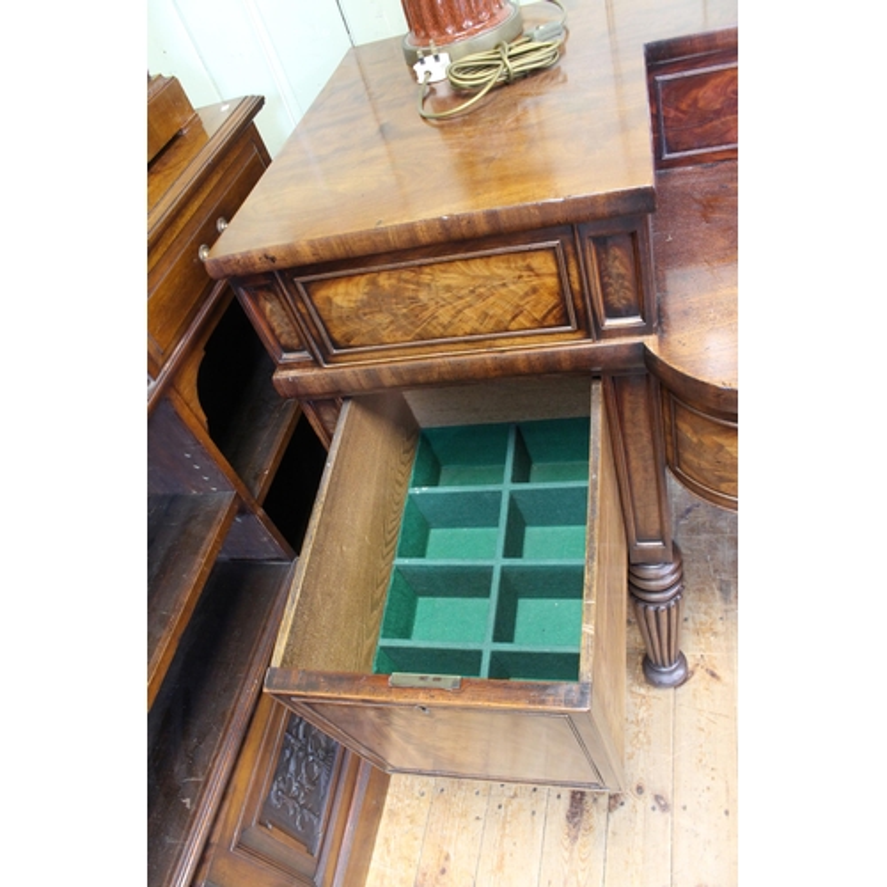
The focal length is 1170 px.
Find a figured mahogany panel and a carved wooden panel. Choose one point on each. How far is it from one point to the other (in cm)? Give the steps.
Figured mahogany panel: at (467, 742), depth ≈ 135.7 cm
Carved wooden panel: at (447, 300), depth ≈ 136.1 cm
Difference across the image ≈ 51.3 cm
Depth difference = 136.1 − 135.7 = 0.4 cm
Distance = √(difference across the image² + depth difference²) = √(51.3² + 0.4²) = 51.3 cm
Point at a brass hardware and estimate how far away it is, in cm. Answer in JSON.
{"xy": [424, 682], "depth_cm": 126.4}
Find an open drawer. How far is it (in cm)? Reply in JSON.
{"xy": [465, 586], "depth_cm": 166.6}
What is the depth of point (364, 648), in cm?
156.0
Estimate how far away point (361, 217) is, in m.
1.318
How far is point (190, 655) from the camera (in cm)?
162.2
